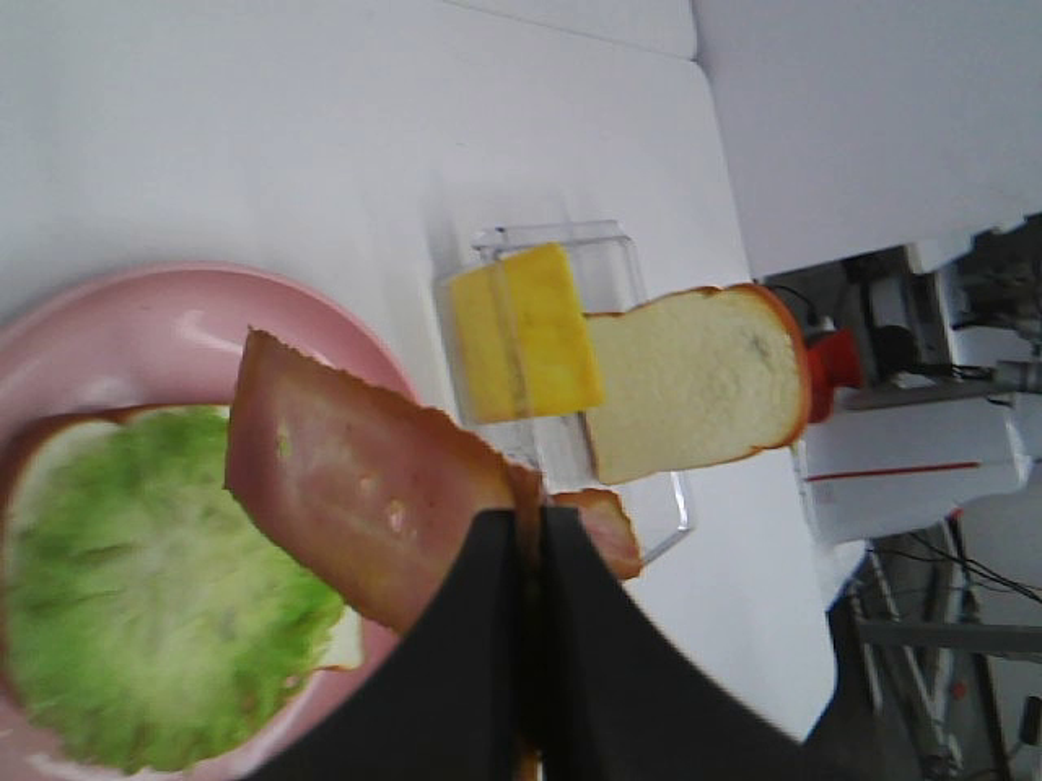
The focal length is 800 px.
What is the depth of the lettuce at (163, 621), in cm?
27.0
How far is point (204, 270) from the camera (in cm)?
29.5
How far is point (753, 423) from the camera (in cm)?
44.8
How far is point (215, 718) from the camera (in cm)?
27.4
